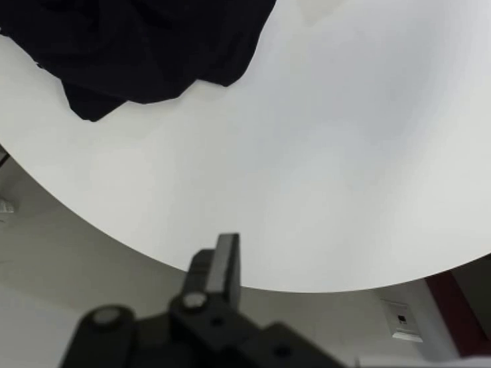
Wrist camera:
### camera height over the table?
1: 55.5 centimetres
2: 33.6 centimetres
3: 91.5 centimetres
1

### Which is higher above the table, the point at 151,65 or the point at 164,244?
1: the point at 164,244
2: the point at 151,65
2

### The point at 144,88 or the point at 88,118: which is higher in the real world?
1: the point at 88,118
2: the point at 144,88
2

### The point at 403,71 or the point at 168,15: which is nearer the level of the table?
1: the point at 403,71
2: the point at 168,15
1

